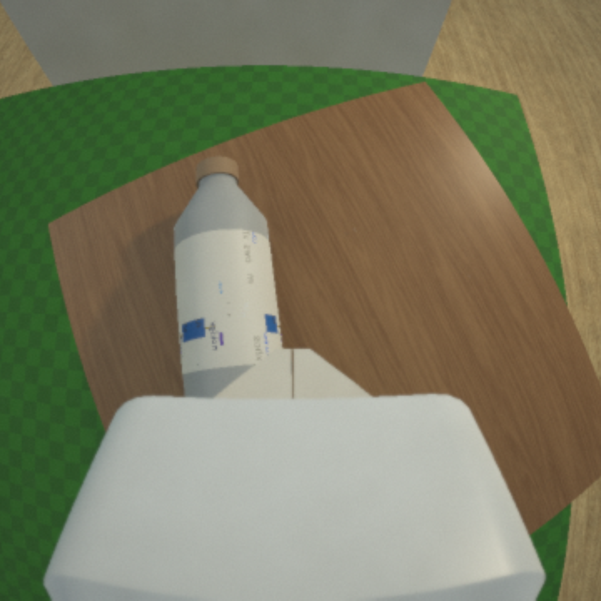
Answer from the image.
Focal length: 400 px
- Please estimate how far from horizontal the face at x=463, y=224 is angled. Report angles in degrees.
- 0 degrees
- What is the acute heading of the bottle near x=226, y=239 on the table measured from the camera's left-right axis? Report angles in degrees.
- 82 degrees
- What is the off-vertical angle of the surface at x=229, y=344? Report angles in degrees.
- 84 degrees
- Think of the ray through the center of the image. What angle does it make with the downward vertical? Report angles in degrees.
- 14 degrees
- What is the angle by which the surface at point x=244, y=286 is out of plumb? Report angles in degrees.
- 62 degrees
